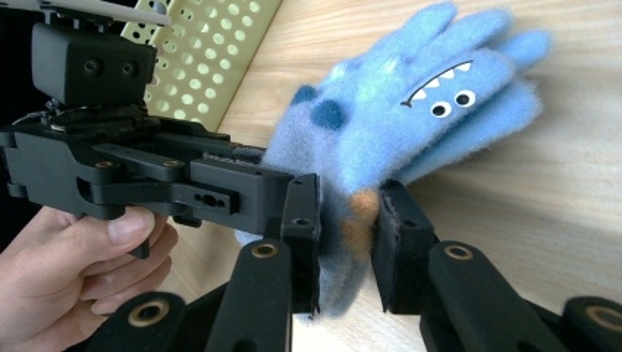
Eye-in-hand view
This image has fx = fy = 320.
Tell me: point (x=121, y=85) or the glove at (x=418, y=103), which is nearer the camera?

The glove at (x=418, y=103).

Give me the depth of point (x=528, y=157).

114 millimeters.

Okay, how far behind point (x=530, y=15) does point (x=236, y=28) sit?

153 millimeters.

Estimate the distance between the camera and point (x=310, y=106).

114 millimeters.

which is deeper point (x=191, y=37) or point (x=404, y=323)

Point (x=191, y=37).

Say how far the glove at (x=418, y=103) is from point (x=530, y=15).

89 millimeters.

